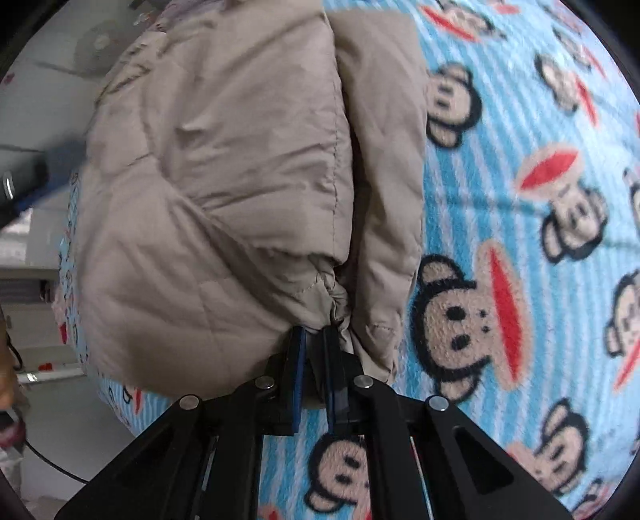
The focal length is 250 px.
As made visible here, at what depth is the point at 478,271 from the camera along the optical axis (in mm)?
110

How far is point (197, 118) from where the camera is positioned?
0.333ft

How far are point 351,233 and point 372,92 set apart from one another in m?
0.076

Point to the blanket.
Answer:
(520,199)

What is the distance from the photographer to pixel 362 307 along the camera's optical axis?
0.110 m

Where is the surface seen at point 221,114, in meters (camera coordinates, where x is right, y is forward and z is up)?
(-0.048, 0.100, 0.081)

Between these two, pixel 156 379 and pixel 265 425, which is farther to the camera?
pixel 156 379

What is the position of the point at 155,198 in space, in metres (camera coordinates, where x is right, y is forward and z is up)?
(-0.086, 0.109, 0.040)

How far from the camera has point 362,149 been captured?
0.344 ft

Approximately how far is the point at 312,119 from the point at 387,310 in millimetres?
96

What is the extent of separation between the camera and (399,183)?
0.104m

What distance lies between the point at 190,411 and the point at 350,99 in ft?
0.496

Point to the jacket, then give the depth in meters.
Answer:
(224,192), 0.109 meters

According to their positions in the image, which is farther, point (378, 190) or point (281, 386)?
point (378, 190)

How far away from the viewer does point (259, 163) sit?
0.104 metres

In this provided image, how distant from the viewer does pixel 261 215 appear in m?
0.108

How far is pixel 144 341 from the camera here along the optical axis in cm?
11.5

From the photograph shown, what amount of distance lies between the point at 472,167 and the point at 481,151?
1.4cm
